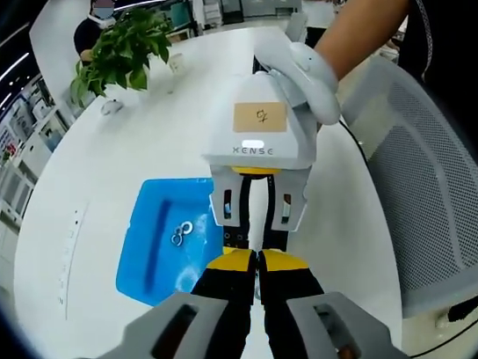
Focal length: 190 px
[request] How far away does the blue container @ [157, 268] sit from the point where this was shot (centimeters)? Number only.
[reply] 20.3
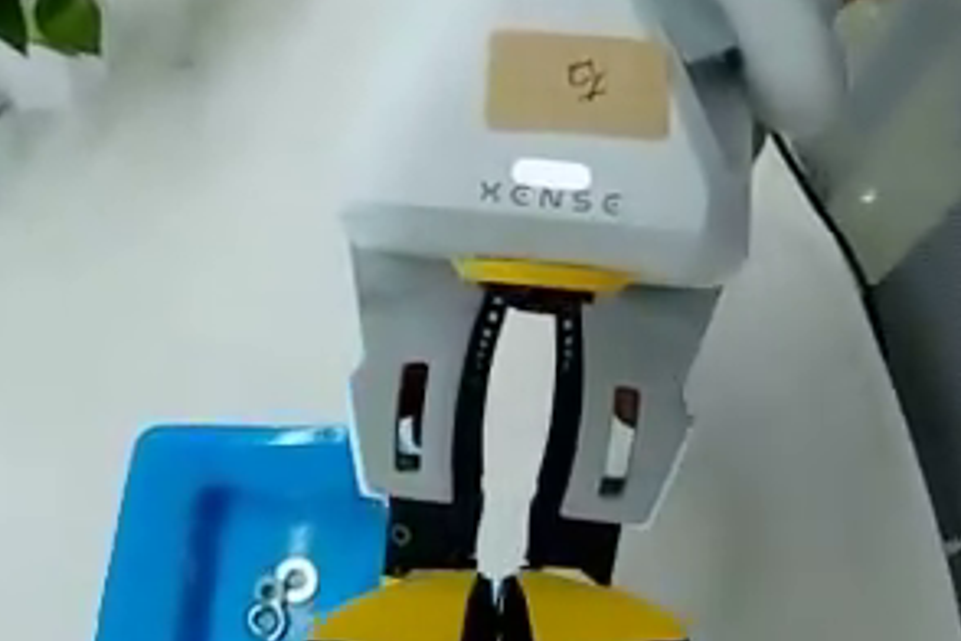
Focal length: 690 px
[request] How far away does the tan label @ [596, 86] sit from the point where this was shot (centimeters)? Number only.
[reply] 9.2
